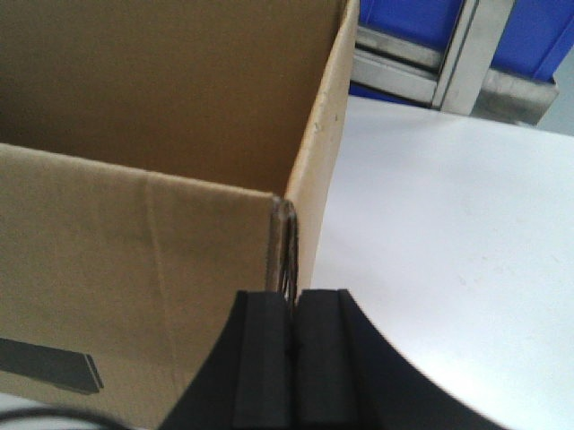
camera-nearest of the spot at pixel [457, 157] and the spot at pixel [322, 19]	spot at pixel [322, 19]
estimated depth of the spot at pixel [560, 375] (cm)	40.4
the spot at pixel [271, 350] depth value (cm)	8.5
